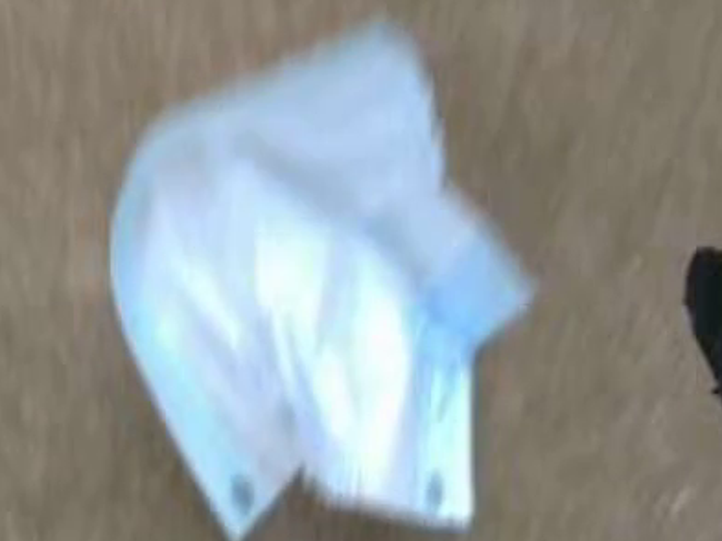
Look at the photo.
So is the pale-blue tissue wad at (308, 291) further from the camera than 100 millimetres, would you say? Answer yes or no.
Yes
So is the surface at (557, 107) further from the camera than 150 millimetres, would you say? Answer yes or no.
Yes
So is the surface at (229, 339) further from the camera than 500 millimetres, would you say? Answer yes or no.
No
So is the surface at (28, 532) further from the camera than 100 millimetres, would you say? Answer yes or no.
Yes
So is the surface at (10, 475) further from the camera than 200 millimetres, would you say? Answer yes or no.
Yes
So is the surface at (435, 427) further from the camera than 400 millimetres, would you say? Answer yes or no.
No
